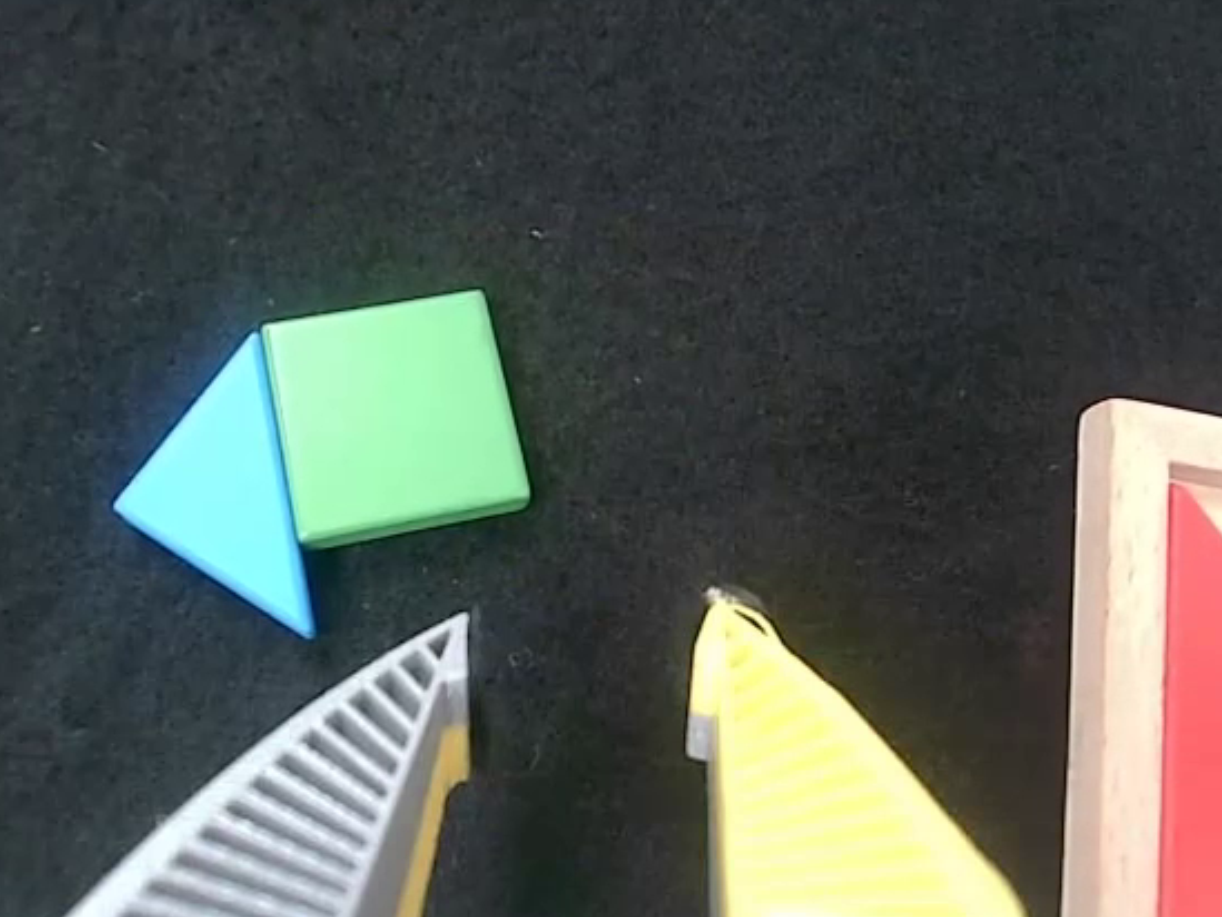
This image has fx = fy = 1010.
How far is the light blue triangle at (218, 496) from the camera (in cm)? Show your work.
Actual span: about 2.3 cm
Opposite edges: (122, 514), (286, 484)
Span in the image = sqrt((286 - 122)^2 + (514 - 484)^2) = 167 px
Depth = focal length * actual span / span in the image = 1010 * 2.3 / 167 = 13.9 cm
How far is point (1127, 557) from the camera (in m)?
0.164
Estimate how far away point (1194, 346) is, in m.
0.180
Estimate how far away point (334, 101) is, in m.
0.174
